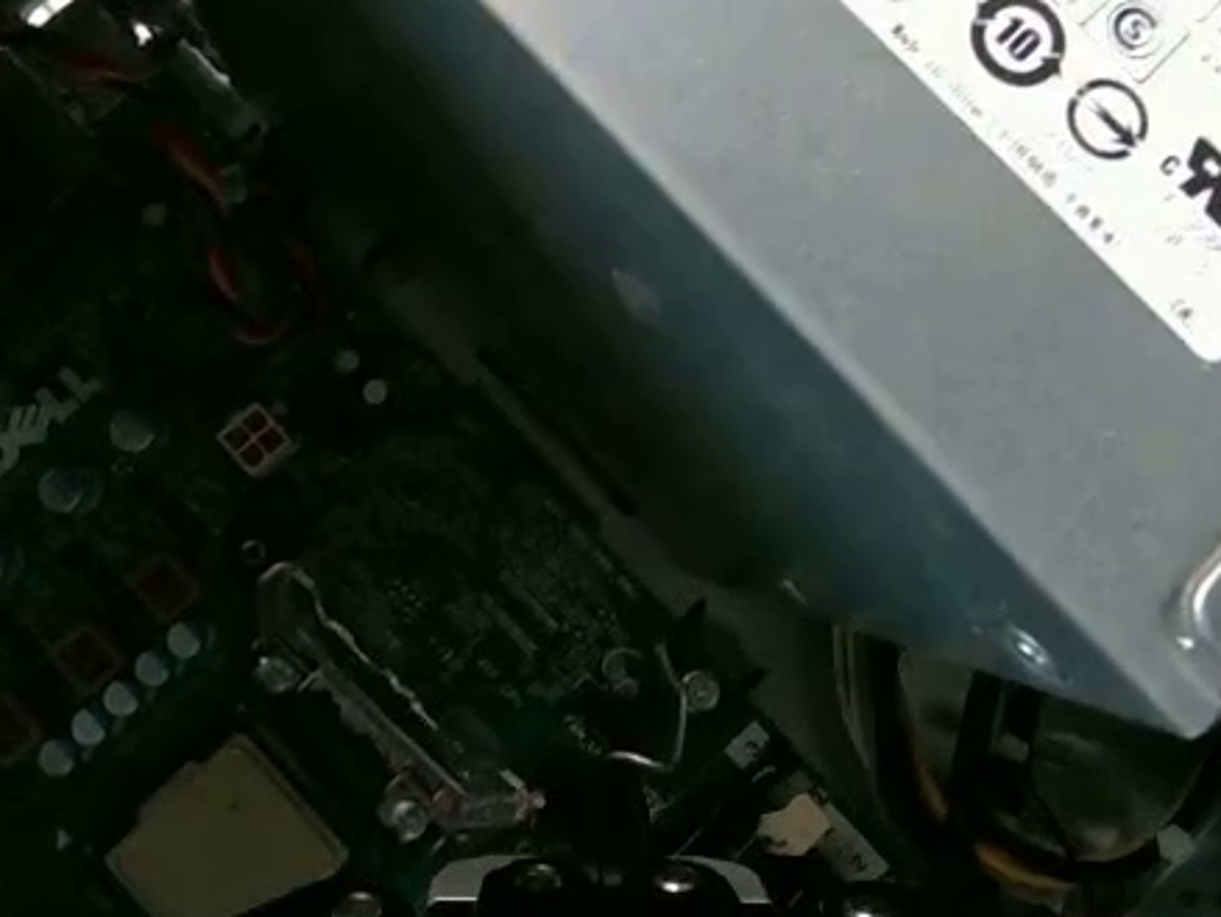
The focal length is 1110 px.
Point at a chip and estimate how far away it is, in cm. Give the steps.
Location: (227, 840)
Opposite edges: (148, 912), (294, 791)
Size in the image = √((294 - 148)² + (912 - 791)²) = 190 px
True size ≈ 3.3 cm
Depth = focal length · true size / size in the image = 1110 · 3.3 / 190 = 19.3 cm
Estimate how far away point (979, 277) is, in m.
0.075
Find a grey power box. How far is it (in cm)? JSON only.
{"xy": [915, 34], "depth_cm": 7.7}
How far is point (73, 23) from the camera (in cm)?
19.4
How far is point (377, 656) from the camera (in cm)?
20.7
